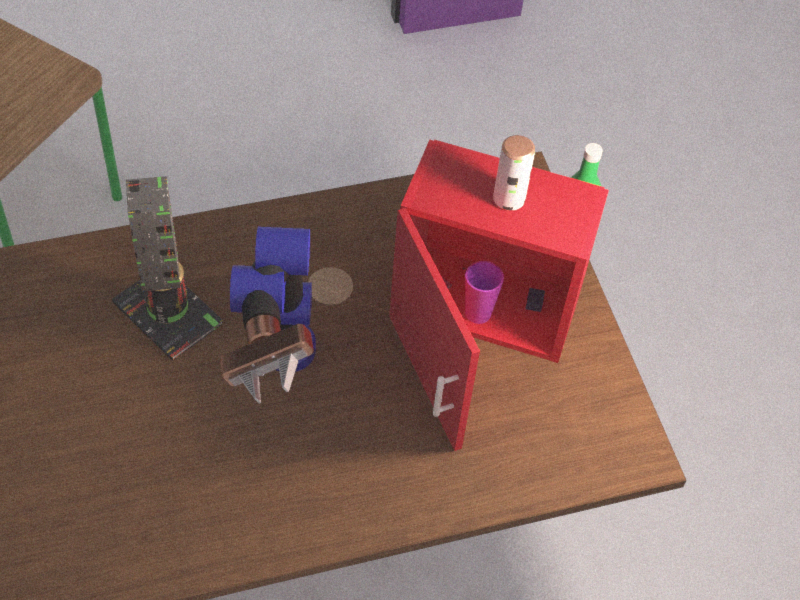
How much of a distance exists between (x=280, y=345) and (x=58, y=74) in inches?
61.07

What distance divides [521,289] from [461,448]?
354mm

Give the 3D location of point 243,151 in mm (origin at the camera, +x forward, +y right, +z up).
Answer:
(3722, -439, 417)

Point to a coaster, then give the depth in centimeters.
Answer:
[331, 286], 246.7 centimeters

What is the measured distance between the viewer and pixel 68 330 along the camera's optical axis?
238.7cm

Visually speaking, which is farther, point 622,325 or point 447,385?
point 622,325

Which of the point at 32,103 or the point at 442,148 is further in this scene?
the point at 32,103

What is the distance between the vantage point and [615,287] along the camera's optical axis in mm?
3516

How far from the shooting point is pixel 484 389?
2.360 m

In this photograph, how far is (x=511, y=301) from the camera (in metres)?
2.454

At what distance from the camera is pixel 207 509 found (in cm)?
219.9

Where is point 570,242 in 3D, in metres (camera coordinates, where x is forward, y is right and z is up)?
(2.162, 0.278, 0.094)

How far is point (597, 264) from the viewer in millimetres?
3557

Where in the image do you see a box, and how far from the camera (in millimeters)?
(153, 233), 2172 millimeters

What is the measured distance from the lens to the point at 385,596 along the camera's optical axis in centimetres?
298.6

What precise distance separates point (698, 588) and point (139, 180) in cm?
165.0

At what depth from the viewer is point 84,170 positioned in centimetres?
365.3

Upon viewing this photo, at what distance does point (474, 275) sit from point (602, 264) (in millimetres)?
1248

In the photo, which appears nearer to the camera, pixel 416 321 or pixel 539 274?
pixel 416 321
